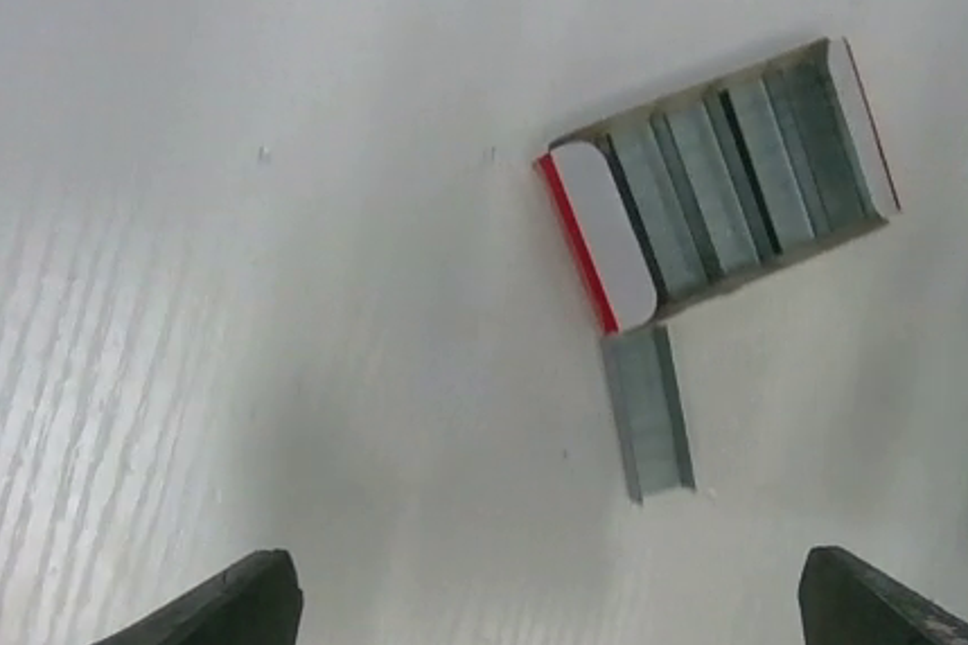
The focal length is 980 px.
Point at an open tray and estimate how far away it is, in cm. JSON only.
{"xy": [599, 246], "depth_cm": 19.4}
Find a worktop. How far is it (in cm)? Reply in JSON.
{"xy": [267, 179], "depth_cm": 18.6}
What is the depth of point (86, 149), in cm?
17.8
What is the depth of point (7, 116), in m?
0.174
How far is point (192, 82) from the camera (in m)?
0.181
